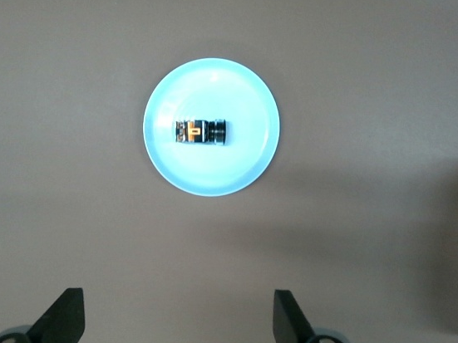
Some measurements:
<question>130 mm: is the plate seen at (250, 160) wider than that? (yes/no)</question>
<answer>Yes.</answer>
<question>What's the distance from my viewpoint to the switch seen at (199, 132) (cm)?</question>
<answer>42.1 cm.</answer>
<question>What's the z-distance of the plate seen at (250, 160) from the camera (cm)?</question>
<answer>45.0 cm.</answer>
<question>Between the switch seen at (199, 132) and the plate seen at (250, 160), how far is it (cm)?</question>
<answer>8.4 cm.</answer>
